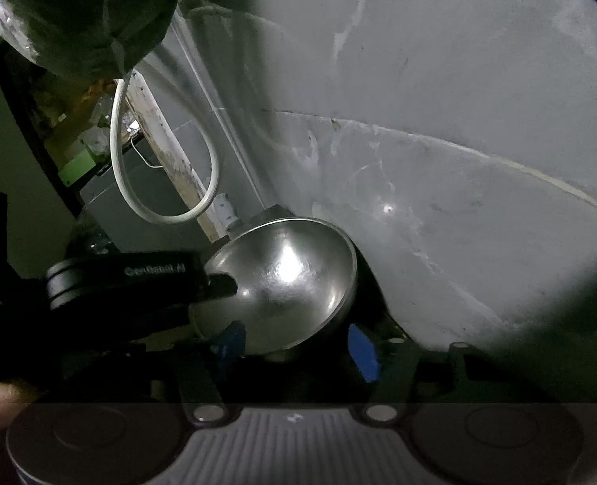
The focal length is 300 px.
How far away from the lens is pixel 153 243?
37.49 inches

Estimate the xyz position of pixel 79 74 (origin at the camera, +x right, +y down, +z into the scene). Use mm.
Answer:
(-207, -164, 188)

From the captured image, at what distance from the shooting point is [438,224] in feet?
0.303

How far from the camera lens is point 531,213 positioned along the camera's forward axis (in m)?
0.051

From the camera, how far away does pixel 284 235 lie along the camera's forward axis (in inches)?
8.70

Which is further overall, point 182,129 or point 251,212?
point 251,212

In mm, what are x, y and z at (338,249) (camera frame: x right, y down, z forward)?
(26, 5, 189)

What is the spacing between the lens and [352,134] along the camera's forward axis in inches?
4.52

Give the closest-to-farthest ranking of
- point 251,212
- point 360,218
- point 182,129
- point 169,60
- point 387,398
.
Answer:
point 387,398 < point 360,218 < point 169,60 < point 182,129 < point 251,212

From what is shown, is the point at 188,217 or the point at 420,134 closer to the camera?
the point at 420,134

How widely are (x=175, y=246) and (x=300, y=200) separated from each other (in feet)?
2.753

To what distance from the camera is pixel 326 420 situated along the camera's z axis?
0.051 metres

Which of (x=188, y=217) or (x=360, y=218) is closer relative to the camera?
(x=360, y=218)

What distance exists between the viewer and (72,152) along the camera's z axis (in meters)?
1.347

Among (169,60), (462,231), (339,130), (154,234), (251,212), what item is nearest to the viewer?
(462,231)

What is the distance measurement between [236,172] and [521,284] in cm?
53.6

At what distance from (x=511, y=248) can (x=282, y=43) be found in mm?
126

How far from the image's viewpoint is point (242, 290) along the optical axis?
0.702 ft

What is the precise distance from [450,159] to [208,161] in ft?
1.754

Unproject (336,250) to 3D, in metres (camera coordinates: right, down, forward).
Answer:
(0.024, 0.005, 0.190)

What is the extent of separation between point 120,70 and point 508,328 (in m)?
0.350

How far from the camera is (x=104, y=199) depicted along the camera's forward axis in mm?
819

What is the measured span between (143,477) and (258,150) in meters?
0.325
